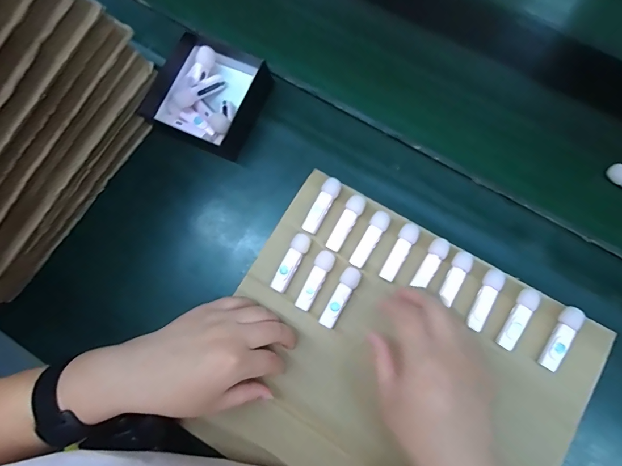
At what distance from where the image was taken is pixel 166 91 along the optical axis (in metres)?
0.43

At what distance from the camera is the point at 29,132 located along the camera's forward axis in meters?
0.33

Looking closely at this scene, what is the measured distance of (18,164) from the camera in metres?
0.34

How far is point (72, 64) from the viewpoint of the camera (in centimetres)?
33.0

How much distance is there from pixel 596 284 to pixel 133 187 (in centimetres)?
51.8

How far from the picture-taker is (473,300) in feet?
1.15

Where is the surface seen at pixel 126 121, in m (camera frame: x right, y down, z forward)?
(-0.201, -0.124, 0.416)

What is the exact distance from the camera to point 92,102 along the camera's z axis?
0.37m

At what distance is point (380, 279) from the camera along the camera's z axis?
1.204 ft

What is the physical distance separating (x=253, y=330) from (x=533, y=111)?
401 mm

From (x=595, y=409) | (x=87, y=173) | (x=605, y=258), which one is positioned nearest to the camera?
(x=595, y=409)

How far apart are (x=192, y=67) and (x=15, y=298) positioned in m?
0.32

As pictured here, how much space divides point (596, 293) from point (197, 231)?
42.8 cm

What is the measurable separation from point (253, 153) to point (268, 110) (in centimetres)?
5.7

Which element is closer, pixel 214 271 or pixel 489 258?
pixel 489 258

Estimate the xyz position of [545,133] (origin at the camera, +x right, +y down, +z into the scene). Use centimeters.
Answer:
(28.0, -11.9, 40.5)

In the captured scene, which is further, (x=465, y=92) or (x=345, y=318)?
(x=465, y=92)

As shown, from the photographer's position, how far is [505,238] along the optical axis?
0.36 metres

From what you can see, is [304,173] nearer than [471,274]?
No

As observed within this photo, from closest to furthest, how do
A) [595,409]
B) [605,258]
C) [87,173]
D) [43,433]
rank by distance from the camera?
[43,433]
[595,409]
[605,258]
[87,173]

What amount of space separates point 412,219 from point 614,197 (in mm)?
230

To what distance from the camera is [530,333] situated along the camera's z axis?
1.127 ft

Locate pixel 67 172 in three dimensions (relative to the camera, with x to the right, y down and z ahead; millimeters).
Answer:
(-245, -62, 388)
